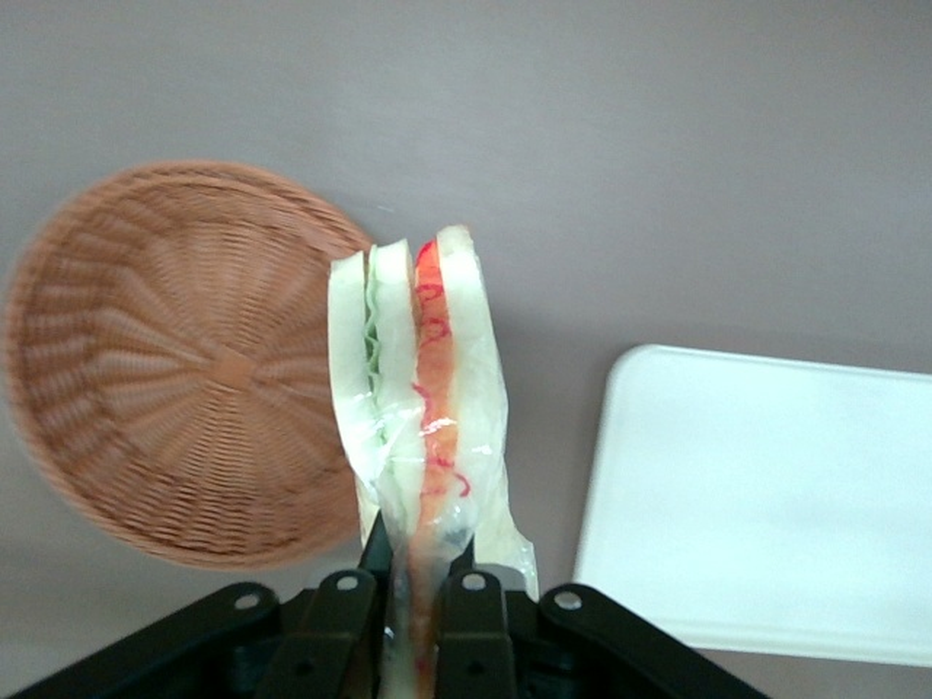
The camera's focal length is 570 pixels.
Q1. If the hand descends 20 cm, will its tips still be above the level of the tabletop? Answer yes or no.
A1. Yes.

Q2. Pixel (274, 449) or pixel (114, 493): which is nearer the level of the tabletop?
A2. Pixel (274, 449).

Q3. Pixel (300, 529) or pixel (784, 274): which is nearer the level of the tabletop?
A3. Pixel (784, 274).

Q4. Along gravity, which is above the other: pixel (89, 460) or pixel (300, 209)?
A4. Pixel (300, 209).

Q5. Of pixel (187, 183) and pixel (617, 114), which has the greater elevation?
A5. Pixel (187, 183).

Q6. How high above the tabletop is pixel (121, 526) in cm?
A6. 5.1 cm.

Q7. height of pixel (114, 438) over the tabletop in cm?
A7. 1.7 cm.

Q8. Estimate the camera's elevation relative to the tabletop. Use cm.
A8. 43.7 cm.

